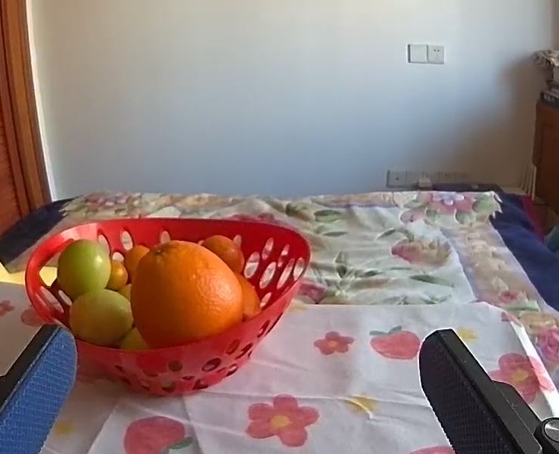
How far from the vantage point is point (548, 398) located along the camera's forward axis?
32.9cm

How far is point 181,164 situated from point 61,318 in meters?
1.98

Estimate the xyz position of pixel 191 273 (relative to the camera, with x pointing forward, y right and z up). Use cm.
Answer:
(30.1, -5.7, -3.0)

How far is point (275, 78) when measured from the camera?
2073 mm

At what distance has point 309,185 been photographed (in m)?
2.28

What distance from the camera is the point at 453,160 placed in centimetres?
216.6

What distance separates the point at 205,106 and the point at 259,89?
271 mm

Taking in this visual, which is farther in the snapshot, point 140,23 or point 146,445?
point 140,23

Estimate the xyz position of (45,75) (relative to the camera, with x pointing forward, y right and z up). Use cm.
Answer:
(212.6, -121.2, 77.9)

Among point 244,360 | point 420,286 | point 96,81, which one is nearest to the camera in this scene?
point 244,360

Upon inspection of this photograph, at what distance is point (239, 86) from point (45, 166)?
114.2 centimetres

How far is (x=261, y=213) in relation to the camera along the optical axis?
1.41m

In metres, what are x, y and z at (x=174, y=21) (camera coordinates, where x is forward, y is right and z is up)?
(1.984, -0.478, 0.949)

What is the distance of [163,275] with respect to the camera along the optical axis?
0.30m

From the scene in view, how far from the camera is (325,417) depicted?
34.6 centimetres

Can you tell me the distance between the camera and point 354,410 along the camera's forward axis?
1.151 feet

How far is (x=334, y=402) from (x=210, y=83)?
195.5cm

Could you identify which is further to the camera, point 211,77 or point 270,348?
point 211,77

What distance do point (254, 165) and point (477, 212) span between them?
1194 millimetres

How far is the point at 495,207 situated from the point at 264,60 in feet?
4.03

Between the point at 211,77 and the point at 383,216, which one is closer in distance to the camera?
the point at 383,216

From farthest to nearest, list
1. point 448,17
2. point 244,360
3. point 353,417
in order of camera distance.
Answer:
1. point 448,17
2. point 244,360
3. point 353,417

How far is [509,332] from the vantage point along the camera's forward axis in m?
0.42
